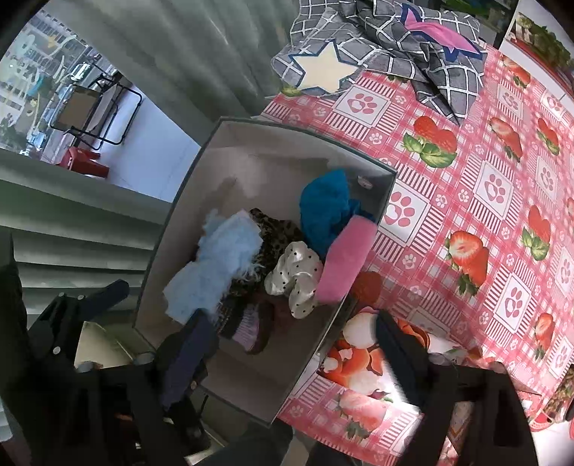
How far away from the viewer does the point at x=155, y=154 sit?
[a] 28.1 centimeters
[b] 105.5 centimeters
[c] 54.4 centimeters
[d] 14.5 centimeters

[b]

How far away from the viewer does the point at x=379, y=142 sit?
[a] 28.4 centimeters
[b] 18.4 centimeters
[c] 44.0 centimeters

[a]

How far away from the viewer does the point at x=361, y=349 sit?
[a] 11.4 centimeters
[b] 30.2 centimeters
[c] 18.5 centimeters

[c]

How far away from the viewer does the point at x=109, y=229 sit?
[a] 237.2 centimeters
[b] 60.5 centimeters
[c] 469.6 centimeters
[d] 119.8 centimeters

[b]

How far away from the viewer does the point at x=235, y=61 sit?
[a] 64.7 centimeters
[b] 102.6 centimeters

[a]

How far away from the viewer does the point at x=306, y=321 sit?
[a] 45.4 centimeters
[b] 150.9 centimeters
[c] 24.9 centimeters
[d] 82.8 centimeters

[c]

